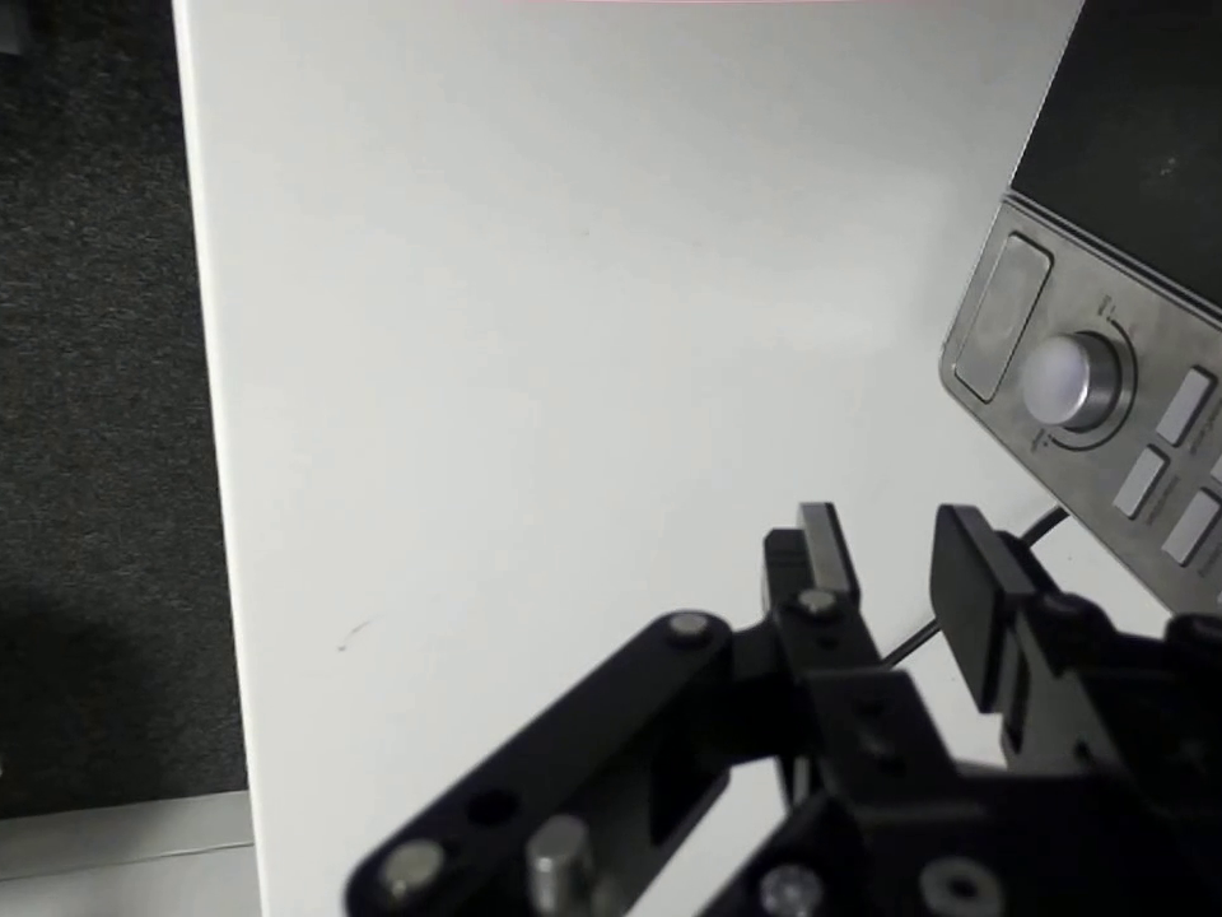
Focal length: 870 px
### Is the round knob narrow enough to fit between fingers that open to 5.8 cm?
Yep.

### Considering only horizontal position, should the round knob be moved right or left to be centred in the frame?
left

